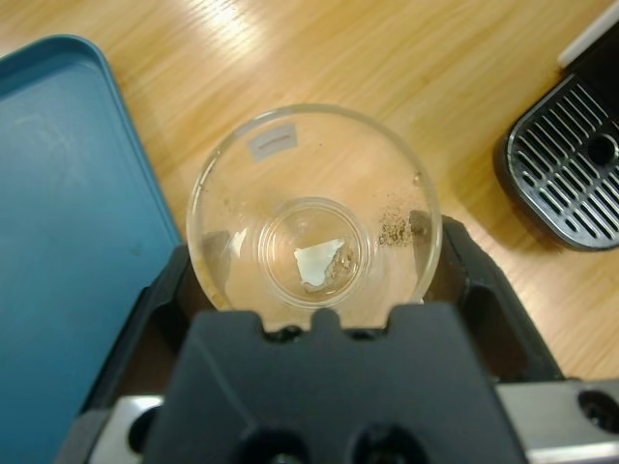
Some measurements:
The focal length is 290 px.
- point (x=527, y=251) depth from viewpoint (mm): 167
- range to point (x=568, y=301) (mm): 164
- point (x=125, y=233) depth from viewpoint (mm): 160
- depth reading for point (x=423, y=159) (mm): 171
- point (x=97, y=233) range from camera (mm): 160
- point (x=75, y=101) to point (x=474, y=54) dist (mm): 246
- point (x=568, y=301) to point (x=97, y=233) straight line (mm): 271
